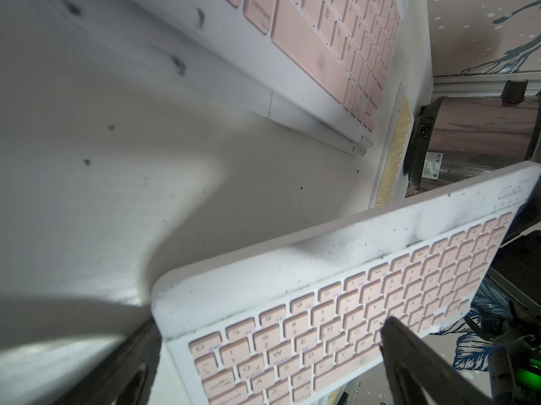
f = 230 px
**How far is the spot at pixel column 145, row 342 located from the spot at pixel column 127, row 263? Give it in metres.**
around 0.03 m

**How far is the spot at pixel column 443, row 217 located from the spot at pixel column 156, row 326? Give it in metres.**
around 0.15 m

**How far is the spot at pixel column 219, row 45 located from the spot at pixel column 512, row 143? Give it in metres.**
around 0.48 m

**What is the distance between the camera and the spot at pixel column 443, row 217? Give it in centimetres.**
around 13 cm

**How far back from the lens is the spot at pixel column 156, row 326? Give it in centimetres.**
around 9 cm

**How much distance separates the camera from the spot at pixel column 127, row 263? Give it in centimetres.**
around 8 cm

